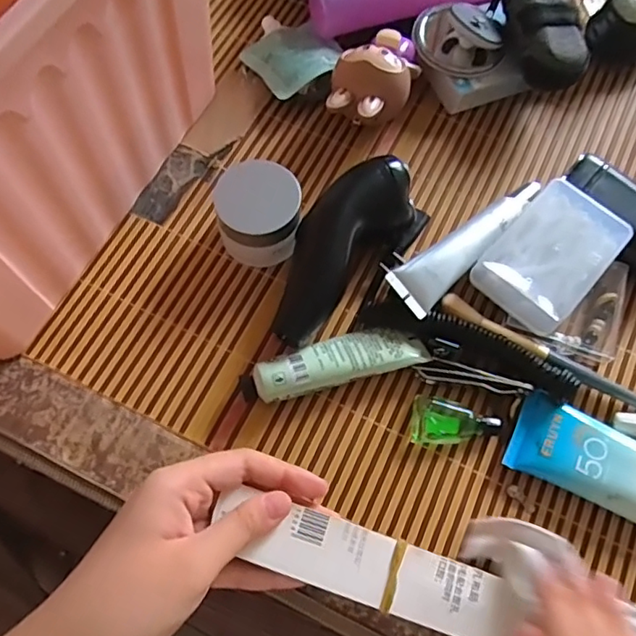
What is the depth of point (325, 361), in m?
0.318
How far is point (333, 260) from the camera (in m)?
0.322
